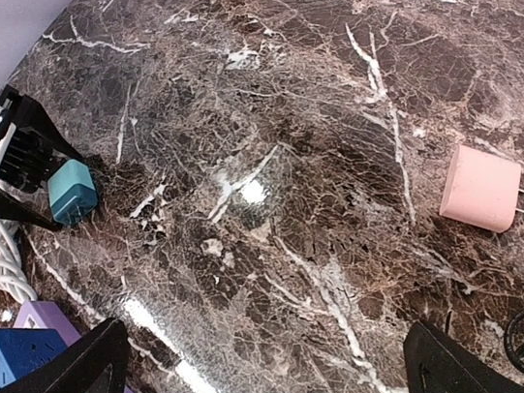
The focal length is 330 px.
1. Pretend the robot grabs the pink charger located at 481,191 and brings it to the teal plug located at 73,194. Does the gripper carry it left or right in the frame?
Left
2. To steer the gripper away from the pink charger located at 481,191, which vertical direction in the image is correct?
Down
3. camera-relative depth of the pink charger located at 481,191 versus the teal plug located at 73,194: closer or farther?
Closer
